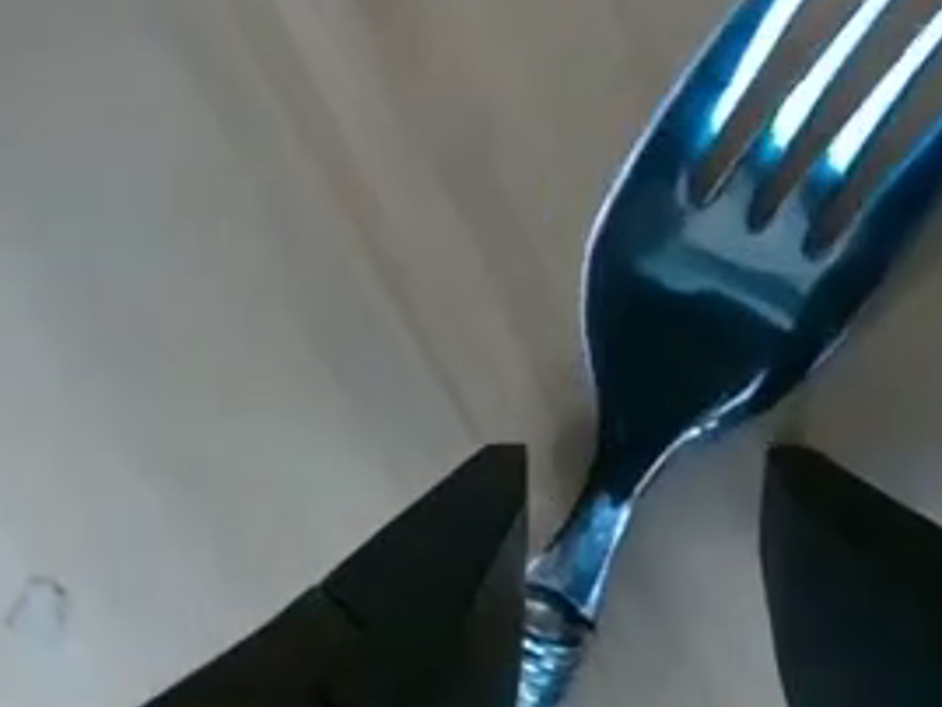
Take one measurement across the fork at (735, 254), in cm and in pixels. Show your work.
Actual size ≈ 2.3 cm
Opposite edges: (622, 171), (844, 335)
Size in the image = √((844 − 622)² + (335 − 171)²) = 276 px
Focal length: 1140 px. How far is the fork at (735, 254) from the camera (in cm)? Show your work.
Depth = focal length × actual size / size in the image = 1140 × 2.3 / 276 = 9.5 cm
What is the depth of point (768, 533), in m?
0.100
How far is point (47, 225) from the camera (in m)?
0.103
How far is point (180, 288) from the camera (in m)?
0.103
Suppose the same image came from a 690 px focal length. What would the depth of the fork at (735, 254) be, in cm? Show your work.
Depth = focal length × actual size / size in the image = 690 × 2.3 / 276 = 5.7 cm
